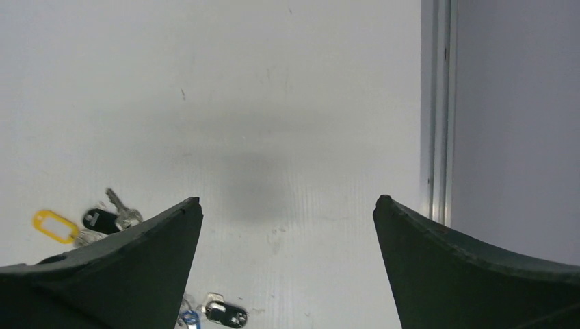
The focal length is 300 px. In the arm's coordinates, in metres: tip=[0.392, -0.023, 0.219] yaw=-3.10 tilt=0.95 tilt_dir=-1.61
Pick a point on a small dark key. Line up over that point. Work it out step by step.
Small dark key: pixel (99, 219)
Where the gripper would land: (271, 193)
Offset right in the picture ≈ -0.190 m
Offset up in the picture ≈ -0.027 m
Picture right, in the arm's axes = (cos(yaw), sin(yaw)) = (cos(-3.10), sin(-3.10)) = (-0.999, -0.042)
Picture up, in the arm's axes = (-sin(yaw), cos(yaw)) = (0.042, -0.999)
Move = offset right × picture right + offset up × picture up = -0.190 × (-0.999, -0.042) + (-0.027) × (0.042, -0.999) = (0.189, 0.035) m
New position = tip + move = (0.392, -0.023) + (0.189, 0.035) = (0.581, 0.012) m
Length of the move = √(0.189² + 0.035²) = 0.192 m
Lined up before the move (within 0.02 m)? 0.192 ≥ 0.02, so no
